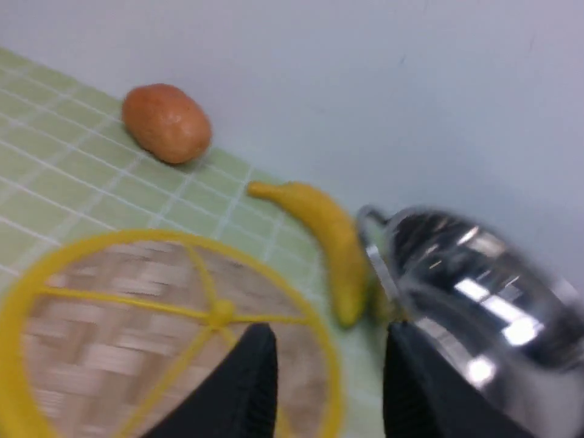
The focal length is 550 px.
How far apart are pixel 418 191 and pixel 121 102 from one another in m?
0.308

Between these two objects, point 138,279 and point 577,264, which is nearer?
point 138,279

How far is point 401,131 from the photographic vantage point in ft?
1.798

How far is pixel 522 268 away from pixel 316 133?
0.820 ft

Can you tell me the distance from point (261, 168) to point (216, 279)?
233 mm

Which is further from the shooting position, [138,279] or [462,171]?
[462,171]

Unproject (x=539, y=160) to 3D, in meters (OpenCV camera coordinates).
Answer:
(0.252, -0.059, 0.550)

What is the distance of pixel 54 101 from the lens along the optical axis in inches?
18.49

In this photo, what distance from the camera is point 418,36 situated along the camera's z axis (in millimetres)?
499

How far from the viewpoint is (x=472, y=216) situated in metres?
0.589

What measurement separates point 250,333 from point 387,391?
0.031 m

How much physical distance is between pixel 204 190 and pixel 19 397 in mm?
259

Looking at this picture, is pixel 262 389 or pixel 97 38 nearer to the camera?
pixel 262 389

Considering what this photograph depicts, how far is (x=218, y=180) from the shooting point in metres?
0.487

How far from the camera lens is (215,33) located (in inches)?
20.39

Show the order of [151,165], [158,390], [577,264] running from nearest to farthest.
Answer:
1. [158,390]
2. [151,165]
3. [577,264]

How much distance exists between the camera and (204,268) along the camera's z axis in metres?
0.339

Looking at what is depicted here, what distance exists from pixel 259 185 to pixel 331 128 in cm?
10.8

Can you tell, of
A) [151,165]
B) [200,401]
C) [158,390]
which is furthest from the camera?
[151,165]

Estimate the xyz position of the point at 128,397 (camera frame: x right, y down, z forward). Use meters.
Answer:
(-0.072, 0.079, 0.248)

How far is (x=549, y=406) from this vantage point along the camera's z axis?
45.6cm

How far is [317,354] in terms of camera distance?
0.353 m

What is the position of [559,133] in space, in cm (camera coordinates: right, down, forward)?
(26.5, -8.5, 53.4)
